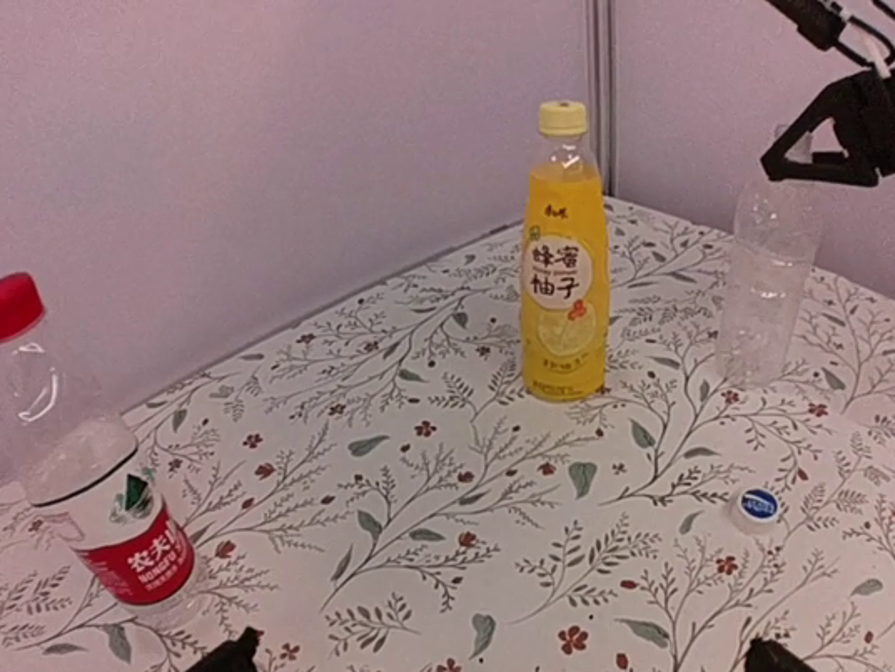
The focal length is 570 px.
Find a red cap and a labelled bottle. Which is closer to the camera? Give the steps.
Red cap: at (10, 303), depth ≈ 17.5 cm
Labelled bottle: at (563, 244), depth ≈ 36.1 cm
Compare the depths: 17.5 < 36.1
Answer: red cap
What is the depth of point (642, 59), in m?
0.698
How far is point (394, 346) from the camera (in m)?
0.520
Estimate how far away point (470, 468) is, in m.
0.393
